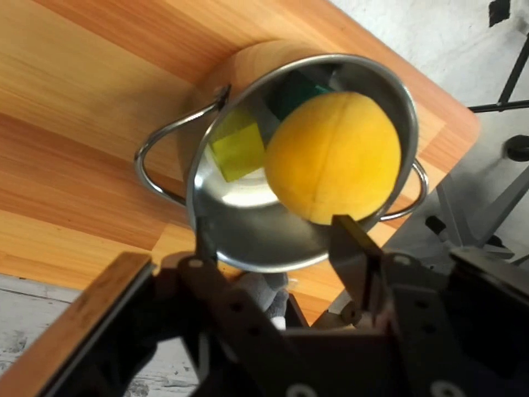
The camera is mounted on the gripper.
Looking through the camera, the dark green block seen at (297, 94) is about 9.3 inches away.
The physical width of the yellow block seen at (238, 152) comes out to 1.2 inches.
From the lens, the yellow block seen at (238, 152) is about 9.4 inches away.
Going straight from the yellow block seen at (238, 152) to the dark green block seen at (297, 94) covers 1.9 inches.
